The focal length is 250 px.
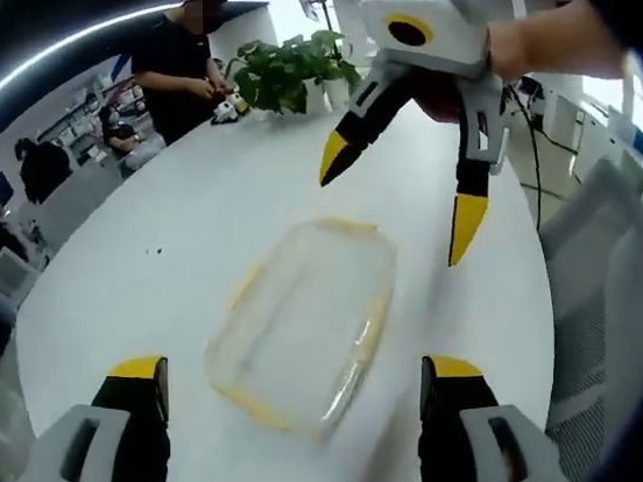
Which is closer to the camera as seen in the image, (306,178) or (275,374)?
(275,374)

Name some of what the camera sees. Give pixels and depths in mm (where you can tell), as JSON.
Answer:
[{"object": "person", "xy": [179, 65], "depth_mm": 839}, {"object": "leafy green plant", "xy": [289, 70], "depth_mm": 545}, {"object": "clear plastic food container", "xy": [304, 321]}, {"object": "white table", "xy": [138, 277], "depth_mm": 333}]

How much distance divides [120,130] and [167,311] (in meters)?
2.47

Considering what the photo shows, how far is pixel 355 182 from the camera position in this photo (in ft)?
1.33

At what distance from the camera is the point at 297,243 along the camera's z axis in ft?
1.07

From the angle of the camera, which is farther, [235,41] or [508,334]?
[235,41]

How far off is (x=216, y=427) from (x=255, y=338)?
0.11 m

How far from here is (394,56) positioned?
144mm

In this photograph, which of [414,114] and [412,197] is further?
[414,114]

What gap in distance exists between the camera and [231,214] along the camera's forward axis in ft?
1.32

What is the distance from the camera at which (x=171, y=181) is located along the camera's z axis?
0.58 meters

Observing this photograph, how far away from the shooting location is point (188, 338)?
0.802ft

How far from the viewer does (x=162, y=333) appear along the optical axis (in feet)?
0.82

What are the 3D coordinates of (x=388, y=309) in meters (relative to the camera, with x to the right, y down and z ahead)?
(0.069, 0.069, 0.239)

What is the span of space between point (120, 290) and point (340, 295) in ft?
1.23

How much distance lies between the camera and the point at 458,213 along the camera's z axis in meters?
0.13

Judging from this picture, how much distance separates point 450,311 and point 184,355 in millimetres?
294

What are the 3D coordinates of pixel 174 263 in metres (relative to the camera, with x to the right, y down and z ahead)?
(-0.233, 0.035, 0.341)
